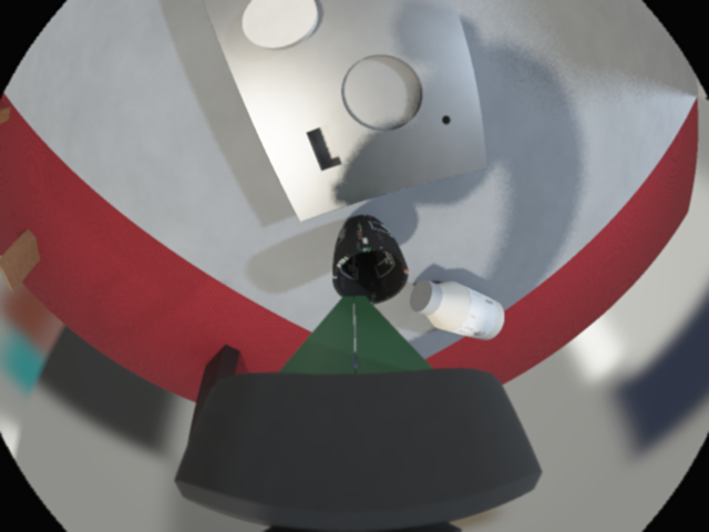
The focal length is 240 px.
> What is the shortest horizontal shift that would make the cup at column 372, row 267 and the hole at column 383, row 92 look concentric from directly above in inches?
4.2
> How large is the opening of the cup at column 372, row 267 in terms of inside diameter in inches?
1.7
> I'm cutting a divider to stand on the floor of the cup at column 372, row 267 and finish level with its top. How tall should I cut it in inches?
2.0
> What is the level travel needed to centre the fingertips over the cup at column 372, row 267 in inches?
0.6
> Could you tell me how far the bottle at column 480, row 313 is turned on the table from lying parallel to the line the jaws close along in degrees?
29
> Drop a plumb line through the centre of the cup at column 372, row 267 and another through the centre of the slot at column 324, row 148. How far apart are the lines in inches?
3.1
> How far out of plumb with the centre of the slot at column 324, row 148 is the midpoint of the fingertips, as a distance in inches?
2.6
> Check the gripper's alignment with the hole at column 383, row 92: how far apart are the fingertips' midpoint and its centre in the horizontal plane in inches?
3.9
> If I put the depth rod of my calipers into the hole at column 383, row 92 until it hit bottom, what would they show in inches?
0.2
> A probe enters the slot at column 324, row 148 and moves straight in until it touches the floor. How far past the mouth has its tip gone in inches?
0.7
